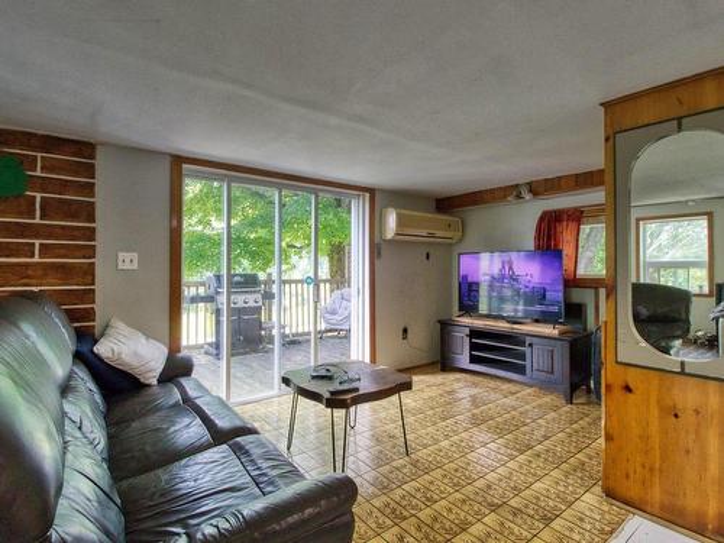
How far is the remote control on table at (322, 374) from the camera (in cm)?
241.9
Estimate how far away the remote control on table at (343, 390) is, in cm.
215.6
